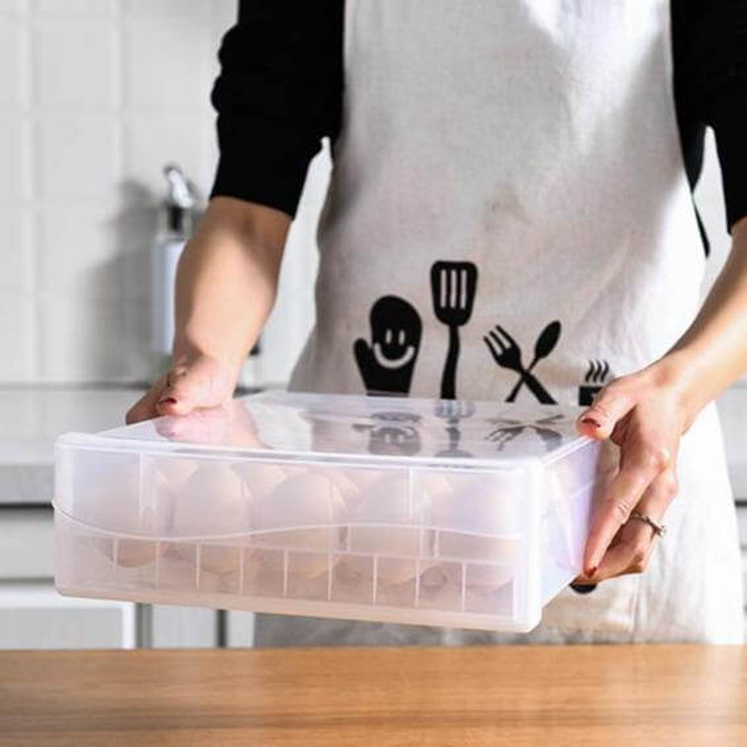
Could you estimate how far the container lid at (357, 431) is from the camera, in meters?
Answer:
1.294 meters
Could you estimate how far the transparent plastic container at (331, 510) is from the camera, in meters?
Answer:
1.182 meters
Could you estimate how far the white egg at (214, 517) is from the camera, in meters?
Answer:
1.196 meters
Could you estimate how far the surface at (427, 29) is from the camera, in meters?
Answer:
1.674 meters
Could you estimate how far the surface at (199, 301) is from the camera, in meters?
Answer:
1.585 meters
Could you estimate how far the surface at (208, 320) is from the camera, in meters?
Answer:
1.569 meters
